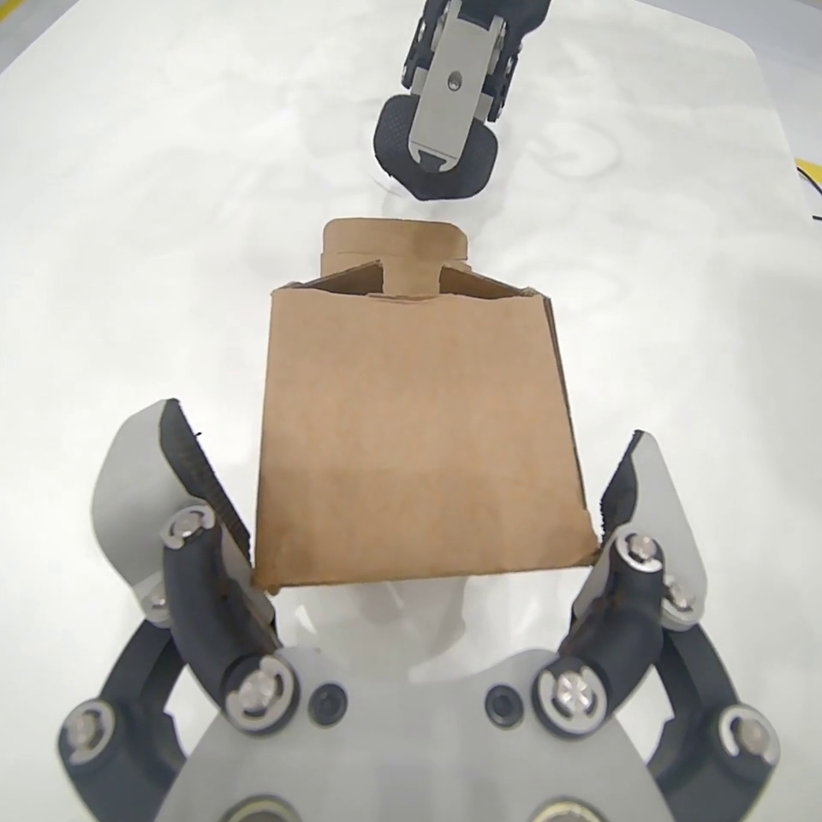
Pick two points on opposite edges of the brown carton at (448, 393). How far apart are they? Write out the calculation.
Actual size: about 8.0 cm
Opposite edges: (264, 408), (562, 385)
Size in pixels = sqrt((562 - 264)^2 + (408 - 385)^2) = 299 px
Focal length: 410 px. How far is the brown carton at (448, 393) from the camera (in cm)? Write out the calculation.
Distance from the camera = focal length * actual size / size in pixels = 410 * 8.0 / 299 = 11.0 cm
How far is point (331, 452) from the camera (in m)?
0.098
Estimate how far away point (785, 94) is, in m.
1.384
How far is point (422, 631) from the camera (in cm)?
15.8
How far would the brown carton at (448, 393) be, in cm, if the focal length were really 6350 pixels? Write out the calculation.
Distance from the camera = focal length * actual size / size in pixels = 6350 * 8.0 / 299 = 169.9 cm
